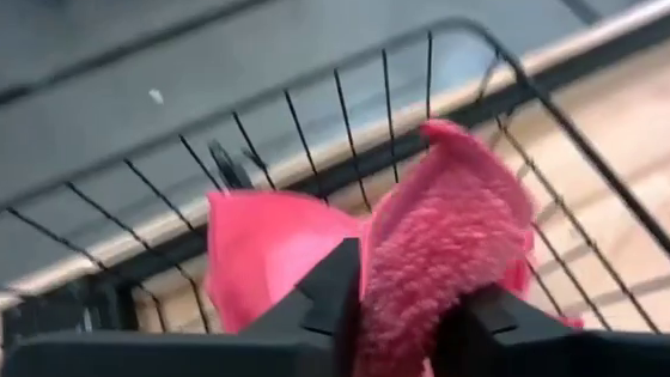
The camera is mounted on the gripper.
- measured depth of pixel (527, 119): 0.32 metres
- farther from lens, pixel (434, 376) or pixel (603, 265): Pixel (603, 265)
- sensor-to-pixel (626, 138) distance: 0.30 metres
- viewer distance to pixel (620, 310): 0.25 metres
